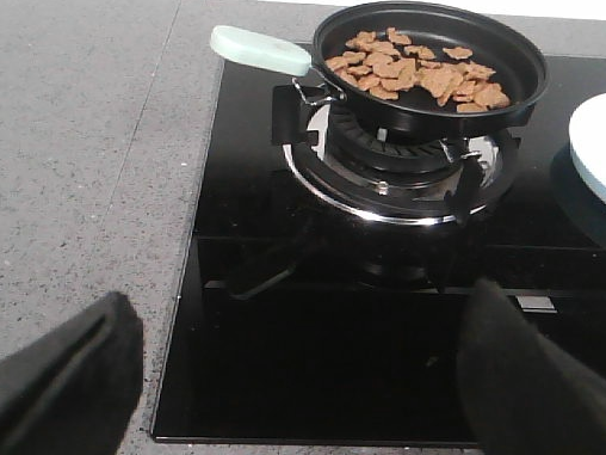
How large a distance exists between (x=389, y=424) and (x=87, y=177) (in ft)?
0.90

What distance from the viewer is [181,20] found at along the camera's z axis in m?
0.61

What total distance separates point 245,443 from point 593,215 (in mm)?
299

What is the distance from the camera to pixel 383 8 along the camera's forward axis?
0.47 meters

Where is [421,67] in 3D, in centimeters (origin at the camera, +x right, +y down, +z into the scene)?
(8.8, -11.8, 42.9)

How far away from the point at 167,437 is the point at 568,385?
250mm

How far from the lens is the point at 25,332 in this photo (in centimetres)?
33.6

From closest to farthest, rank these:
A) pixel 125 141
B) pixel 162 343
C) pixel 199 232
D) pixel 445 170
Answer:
pixel 162 343
pixel 199 232
pixel 445 170
pixel 125 141

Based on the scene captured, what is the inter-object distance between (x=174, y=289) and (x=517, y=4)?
53.5cm

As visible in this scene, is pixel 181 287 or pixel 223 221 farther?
pixel 223 221

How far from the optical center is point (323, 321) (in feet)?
1.14

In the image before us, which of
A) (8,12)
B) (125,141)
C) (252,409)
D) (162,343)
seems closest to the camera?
(252,409)

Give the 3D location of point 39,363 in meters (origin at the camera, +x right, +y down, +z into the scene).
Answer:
(-0.036, 0.019, 0.082)

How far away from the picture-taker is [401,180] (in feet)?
1.37

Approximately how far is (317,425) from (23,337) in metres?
0.17

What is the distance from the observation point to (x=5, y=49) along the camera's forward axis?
1.807 ft

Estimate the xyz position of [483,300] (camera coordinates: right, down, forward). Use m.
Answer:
(0.034, 0.014, 0.110)

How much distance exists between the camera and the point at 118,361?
0.10m

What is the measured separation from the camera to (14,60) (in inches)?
21.20

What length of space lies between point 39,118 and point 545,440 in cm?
47.8

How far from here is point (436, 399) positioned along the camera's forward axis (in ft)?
1.04

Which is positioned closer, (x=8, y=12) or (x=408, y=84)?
(x=408, y=84)

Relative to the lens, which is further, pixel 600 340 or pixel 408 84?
pixel 408 84
